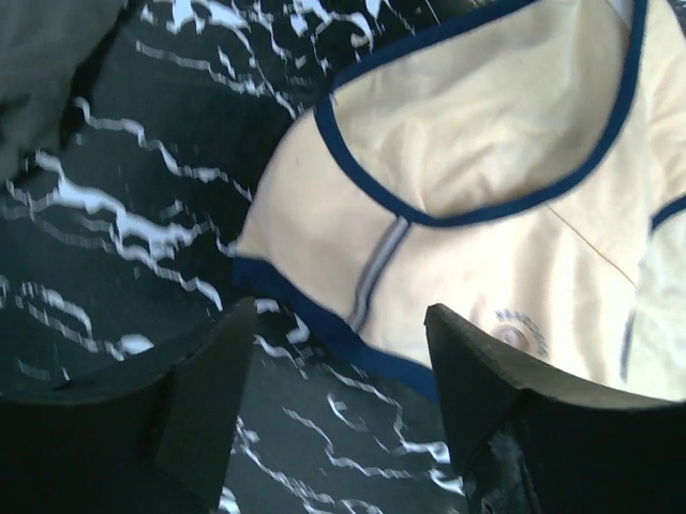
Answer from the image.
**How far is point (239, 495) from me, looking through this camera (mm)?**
Close to 228 millimetres.

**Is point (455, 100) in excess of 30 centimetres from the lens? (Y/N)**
N

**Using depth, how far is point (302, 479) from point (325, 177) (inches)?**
About 6.5 inches, straight-line.

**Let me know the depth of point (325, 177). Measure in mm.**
Looks like 183 millimetres.

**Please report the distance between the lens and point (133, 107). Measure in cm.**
Approximately 18.3 centimetres.

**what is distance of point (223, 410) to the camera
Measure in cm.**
Roughly 11.4 centimetres.

